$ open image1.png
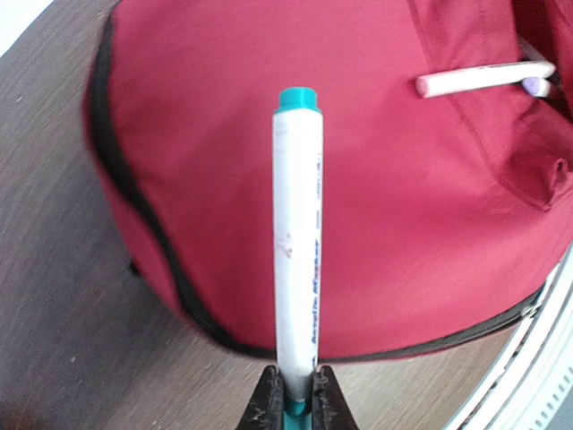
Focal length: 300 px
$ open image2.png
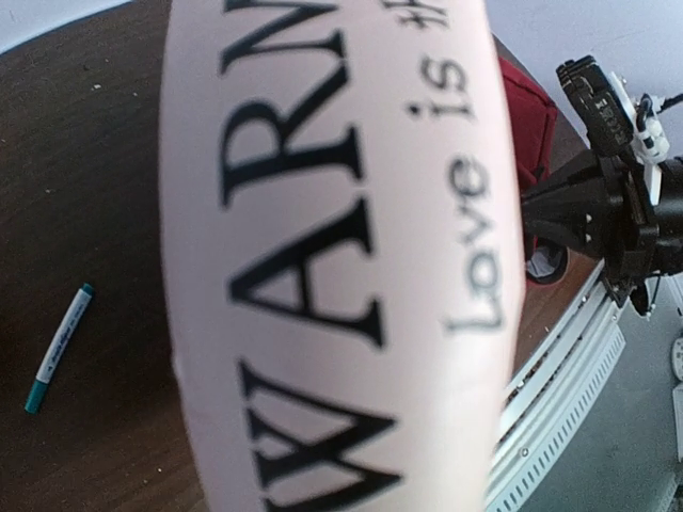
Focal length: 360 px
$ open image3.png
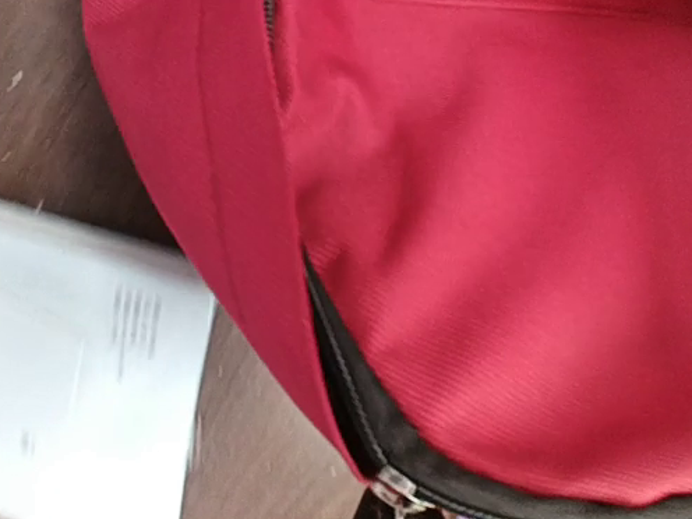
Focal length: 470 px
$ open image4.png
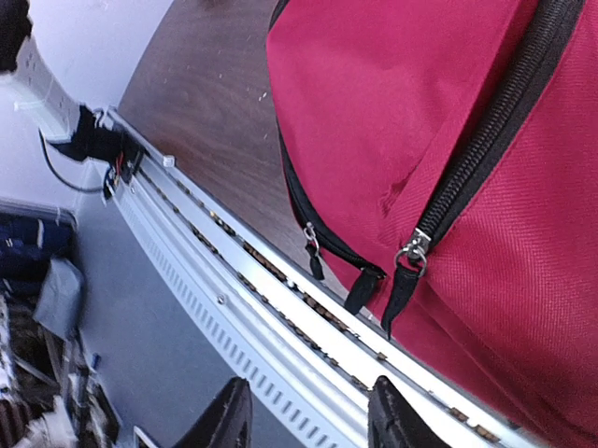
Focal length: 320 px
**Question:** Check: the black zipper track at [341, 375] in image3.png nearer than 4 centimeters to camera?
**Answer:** No

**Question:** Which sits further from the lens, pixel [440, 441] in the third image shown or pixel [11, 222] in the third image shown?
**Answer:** That's pixel [11, 222] in the third image shown.

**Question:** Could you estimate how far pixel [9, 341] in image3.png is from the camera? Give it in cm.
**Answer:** Maybe 12.8 centimeters.

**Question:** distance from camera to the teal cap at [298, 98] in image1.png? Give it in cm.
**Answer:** Looks like 7.0 centimeters.

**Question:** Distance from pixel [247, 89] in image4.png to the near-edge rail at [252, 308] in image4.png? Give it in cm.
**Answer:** They're about 24.0 centimeters apart.

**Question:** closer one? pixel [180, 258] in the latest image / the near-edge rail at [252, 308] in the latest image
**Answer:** Going with the near-edge rail at [252, 308] in the latest image.

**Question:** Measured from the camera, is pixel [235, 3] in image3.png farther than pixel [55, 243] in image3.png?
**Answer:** No

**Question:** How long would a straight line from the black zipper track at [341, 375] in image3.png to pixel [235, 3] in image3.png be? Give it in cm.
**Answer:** That's roughly 7.5 centimeters.

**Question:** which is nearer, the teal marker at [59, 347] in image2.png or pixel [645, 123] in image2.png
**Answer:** The nearer one is pixel [645, 123] in image2.png.

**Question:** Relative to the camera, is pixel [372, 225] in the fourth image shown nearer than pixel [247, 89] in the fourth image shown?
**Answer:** Yes

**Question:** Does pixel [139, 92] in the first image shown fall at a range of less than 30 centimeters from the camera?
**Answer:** Yes

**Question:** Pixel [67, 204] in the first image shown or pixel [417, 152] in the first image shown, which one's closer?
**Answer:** Pixel [417, 152] in the first image shown, I think.

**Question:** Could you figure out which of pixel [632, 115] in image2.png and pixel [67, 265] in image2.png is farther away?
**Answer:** Pixel [67, 265] in image2.png is the farther one.

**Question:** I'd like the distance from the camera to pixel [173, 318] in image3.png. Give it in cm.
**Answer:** Looks like 13.5 centimeters.

